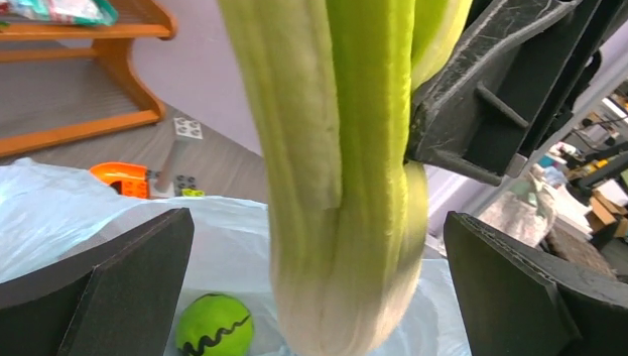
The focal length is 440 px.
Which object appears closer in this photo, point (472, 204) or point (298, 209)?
point (298, 209)

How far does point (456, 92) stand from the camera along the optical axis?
103 millimetres

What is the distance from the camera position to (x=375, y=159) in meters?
0.096

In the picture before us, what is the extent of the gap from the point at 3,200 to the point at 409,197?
187mm

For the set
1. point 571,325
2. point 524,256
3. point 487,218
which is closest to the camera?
point 571,325

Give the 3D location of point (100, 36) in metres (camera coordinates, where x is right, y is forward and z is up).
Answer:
(-0.278, 0.565, 0.184)

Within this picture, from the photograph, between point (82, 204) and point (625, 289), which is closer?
point (625, 289)

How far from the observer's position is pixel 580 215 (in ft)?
4.278

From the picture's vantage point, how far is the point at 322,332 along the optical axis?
0.425ft

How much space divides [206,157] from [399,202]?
67.0cm

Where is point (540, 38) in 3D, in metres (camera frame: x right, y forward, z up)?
(0.078, 0.145, 0.048)

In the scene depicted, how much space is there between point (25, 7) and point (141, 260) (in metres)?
0.509

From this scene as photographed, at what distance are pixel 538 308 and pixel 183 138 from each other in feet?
1.613

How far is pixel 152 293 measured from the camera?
117 millimetres

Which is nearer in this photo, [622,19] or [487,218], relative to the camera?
[622,19]

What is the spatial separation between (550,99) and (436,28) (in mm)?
96

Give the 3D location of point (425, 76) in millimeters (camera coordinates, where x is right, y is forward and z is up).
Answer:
(25, 97, 23)

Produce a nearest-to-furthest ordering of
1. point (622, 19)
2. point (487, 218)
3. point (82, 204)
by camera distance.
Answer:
point (622, 19)
point (82, 204)
point (487, 218)

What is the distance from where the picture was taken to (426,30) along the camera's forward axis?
0.290ft

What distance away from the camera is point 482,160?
151mm

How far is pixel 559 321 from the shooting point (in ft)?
0.251

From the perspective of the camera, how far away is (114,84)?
2.449ft

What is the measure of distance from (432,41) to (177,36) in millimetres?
751
